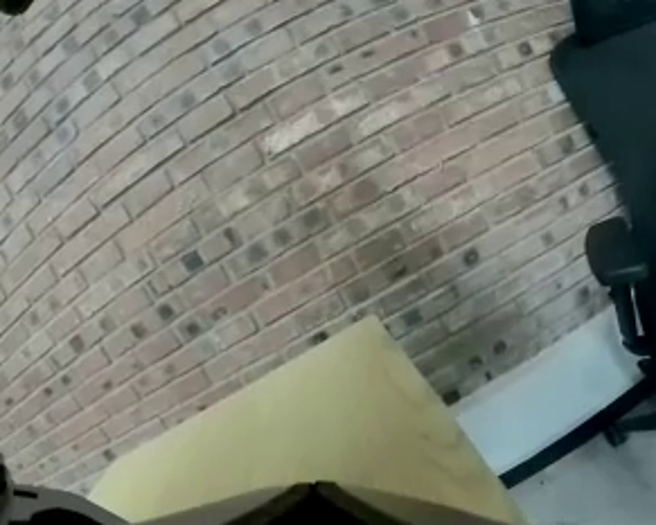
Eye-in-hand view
### Estimate the real-world distance between pixel <400, 415> and pixel <84, 404>.
87.8 cm

### Camera-to-pixel <260, 70> range?
66.3 cm

### What's the difference between how far pixel <84, 404> is and how far pixel <625, 289> is from the camera?
21.3 cm

### Camera-to-pixel <129, 46> range?
63.1 cm

### quick q: pixel <400, 415> farther from cam than pixel <614, 262>?
No

### the camera and pixel <386, 167> more than 100 cm apart?
No

### How far from pixel <614, 262> is pixel <625, 289>?
15.0 cm

### Next, the distance between pixel <260, 70> and pixel <386, 167>.
32.9 cm

